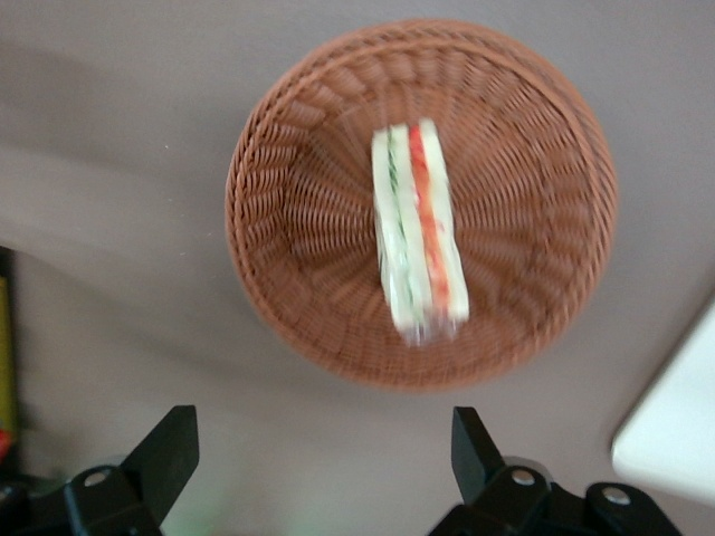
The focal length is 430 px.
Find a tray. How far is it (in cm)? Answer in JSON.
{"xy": [670, 437], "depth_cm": 44.6}
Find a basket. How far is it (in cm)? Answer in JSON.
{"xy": [280, 223], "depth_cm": 37.9}
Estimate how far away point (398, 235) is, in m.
0.29
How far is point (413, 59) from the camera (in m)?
0.29
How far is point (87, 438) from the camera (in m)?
0.53
